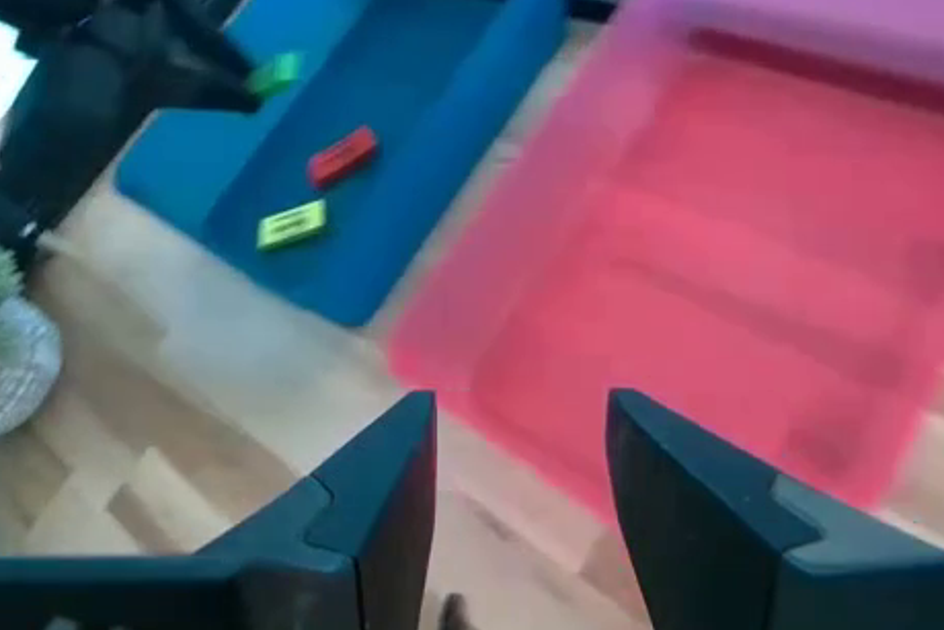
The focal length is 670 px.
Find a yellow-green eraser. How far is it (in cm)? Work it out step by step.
Position in the image: (292, 224)
Edge pixels: (257, 237), (326, 214)
Size in pixels = sqrt((326 - 257)**2 + (237 - 214)**2) = 73 px
True size ~ 4.9 cm
Distance = focal length * true size / size in pixels = 670 * 4.9 / 73 = 45.0 cm
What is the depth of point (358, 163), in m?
0.428
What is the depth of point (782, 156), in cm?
33.5
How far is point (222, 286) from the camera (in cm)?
43.2
